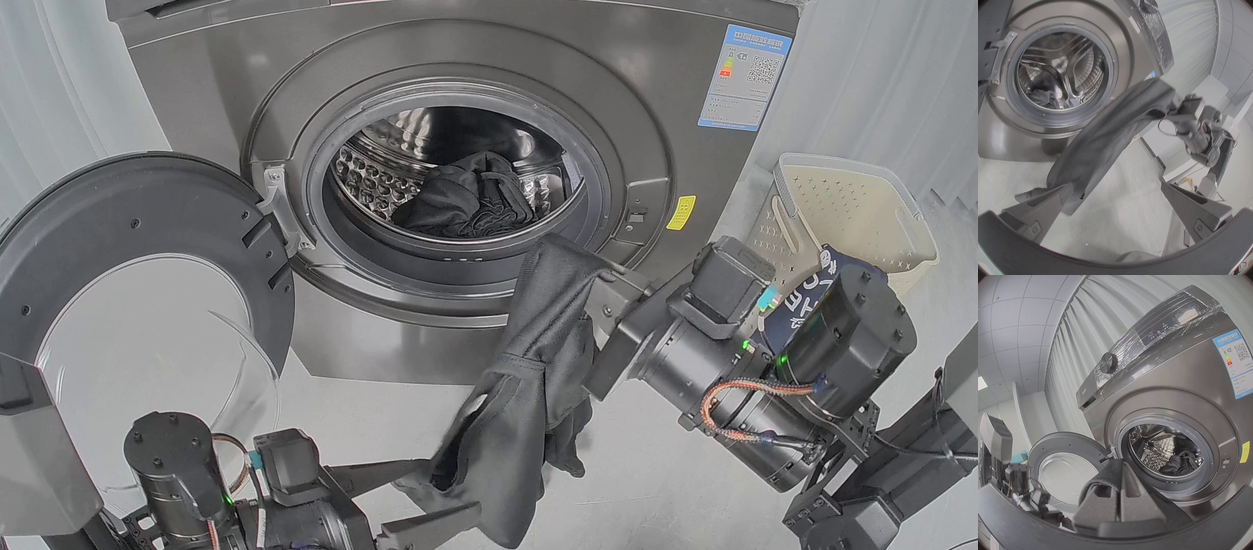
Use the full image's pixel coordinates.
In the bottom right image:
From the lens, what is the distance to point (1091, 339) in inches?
35.72

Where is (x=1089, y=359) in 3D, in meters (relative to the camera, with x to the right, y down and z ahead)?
(-0.327, -0.645, 1.027)

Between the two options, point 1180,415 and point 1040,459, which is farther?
point 1040,459

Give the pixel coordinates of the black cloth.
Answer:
(1101, 482)

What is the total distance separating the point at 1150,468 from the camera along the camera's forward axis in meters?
0.386

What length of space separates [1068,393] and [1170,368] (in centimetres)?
181.2

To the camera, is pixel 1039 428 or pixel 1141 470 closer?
pixel 1141 470

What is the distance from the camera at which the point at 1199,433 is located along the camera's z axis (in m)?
0.151

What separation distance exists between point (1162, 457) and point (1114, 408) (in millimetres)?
474

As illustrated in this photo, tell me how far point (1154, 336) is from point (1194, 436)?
219mm

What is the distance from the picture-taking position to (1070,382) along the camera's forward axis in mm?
1512

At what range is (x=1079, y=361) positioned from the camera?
1.153m

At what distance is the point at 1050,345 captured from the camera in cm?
173.2

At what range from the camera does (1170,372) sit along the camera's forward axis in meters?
0.155

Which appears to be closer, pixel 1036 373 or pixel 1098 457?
pixel 1098 457

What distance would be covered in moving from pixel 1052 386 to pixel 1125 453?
2932mm

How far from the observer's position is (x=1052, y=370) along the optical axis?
6.909ft

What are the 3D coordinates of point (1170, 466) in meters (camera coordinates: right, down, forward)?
(0.281, 0.280, 0.396)
